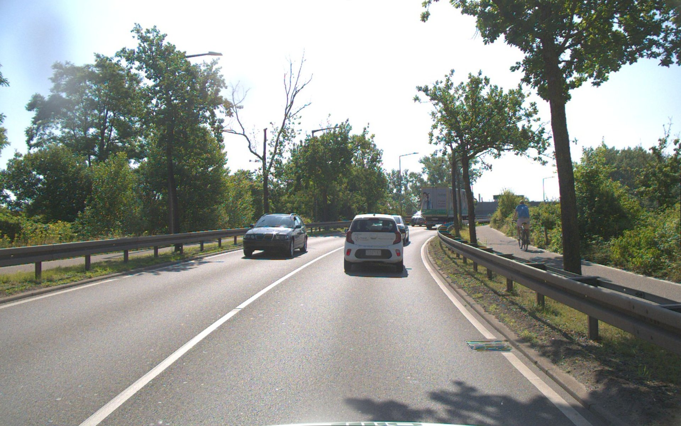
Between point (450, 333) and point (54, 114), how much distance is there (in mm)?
42817

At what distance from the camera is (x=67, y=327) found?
24.4 feet

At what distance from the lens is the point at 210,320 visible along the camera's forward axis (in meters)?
8.07

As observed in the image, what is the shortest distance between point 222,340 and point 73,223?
25435mm

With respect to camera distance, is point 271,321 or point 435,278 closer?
point 271,321

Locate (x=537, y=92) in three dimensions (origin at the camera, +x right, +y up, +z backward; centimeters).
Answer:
(362, 210, -1084)

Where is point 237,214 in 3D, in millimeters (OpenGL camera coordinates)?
(-7796, -311, -41113)

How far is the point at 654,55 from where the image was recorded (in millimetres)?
8587

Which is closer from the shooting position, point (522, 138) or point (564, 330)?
point (564, 330)

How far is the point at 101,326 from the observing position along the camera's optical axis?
7.52 metres

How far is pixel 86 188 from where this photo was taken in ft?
114

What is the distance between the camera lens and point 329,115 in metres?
45.5

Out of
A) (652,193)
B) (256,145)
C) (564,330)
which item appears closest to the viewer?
(564,330)

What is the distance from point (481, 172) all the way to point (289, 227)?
47.3ft

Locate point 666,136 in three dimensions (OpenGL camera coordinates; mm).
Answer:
(12411, 2684, -22191)

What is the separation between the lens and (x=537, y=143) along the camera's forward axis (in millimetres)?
20149

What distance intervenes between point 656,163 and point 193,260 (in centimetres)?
1805

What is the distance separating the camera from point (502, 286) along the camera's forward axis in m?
11.0

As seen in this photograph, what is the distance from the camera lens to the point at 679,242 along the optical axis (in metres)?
12.5

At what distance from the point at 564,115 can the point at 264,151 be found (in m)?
25.7

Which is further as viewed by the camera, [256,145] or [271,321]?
[256,145]

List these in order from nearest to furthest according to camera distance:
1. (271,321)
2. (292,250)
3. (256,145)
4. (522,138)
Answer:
1. (271,321)
2. (522,138)
3. (292,250)
4. (256,145)

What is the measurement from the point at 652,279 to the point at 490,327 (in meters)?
5.73
